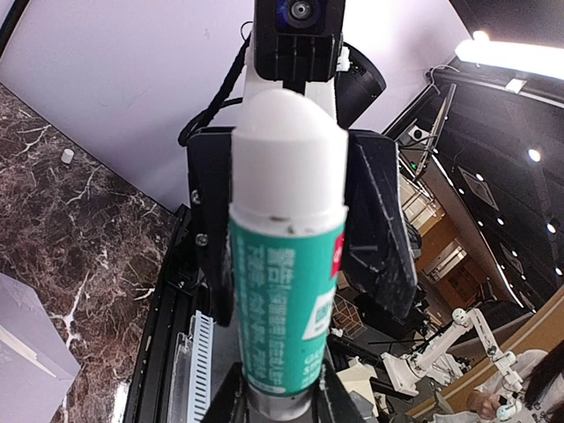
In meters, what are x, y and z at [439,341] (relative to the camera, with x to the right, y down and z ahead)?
(0.533, 0.415, 0.818)

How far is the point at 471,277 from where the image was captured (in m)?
4.755

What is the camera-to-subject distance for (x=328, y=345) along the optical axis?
0.779m

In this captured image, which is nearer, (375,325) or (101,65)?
(101,65)

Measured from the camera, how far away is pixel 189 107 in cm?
68.0

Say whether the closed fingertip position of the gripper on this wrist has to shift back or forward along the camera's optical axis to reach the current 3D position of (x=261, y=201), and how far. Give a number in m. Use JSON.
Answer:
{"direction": "back", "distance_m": 0.040}

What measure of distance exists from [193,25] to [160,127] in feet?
0.859

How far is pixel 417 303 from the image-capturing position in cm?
353.7

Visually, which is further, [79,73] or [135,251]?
[79,73]

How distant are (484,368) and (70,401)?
2473 mm

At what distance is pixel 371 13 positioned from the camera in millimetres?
607

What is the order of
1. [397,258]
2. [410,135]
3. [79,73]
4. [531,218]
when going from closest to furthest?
[397,258] < [79,73] < [410,135] < [531,218]

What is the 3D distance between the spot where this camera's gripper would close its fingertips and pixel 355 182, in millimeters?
91

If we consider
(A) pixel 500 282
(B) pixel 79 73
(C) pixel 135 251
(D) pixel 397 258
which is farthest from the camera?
(A) pixel 500 282

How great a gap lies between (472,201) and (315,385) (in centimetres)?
620.0

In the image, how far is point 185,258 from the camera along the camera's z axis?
23.56 inches

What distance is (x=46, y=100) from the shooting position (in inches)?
23.88

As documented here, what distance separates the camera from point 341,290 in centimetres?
326.2

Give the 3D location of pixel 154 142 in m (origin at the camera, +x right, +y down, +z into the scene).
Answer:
(-0.301, -0.177, 0.707)

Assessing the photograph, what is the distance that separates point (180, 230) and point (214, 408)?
2.183 ft

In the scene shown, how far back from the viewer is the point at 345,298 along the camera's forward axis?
3262 millimetres

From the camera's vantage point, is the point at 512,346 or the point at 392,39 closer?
the point at 392,39

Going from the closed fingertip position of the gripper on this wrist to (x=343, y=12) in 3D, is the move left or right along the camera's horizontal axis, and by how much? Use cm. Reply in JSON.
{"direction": "right", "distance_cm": 2.6}

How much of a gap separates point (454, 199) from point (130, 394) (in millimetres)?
6532

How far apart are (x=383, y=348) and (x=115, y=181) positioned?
340.5cm

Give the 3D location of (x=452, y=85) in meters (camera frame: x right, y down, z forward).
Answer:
(0.403, -0.287, 0.561)

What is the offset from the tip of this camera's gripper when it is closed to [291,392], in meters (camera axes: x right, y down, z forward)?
(0.002, -0.005, -0.019)
